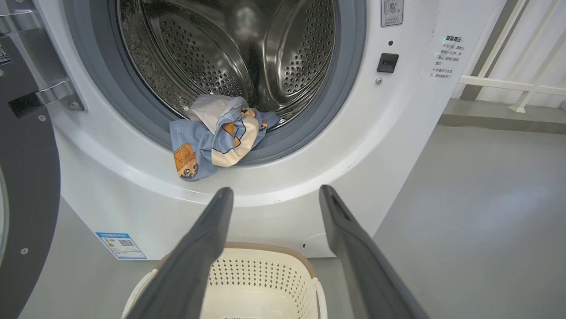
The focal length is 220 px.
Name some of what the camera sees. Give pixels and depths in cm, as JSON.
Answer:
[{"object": "grey gasket lip", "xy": [283, 145], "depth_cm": 33.3}]

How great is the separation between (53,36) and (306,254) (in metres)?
0.570

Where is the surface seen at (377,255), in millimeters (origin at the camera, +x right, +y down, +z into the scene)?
(29, 32, 67)

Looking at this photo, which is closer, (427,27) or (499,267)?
(427,27)

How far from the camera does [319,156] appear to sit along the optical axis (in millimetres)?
350

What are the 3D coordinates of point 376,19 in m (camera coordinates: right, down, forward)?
(0.104, -0.152, 0.237)

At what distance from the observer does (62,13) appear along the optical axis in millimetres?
206

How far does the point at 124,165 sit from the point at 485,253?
869 mm

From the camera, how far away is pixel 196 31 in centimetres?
55.0

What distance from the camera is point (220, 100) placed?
402 mm

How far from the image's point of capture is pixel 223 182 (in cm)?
37.2

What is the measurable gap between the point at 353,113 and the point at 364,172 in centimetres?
10.4

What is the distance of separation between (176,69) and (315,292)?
2.083 ft

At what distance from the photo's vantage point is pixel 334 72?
10.76 inches

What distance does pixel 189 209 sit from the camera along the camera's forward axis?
0.382 meters

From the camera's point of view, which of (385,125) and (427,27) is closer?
(427,27)

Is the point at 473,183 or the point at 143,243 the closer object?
the point at 143,243

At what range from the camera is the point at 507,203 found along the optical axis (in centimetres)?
71.7
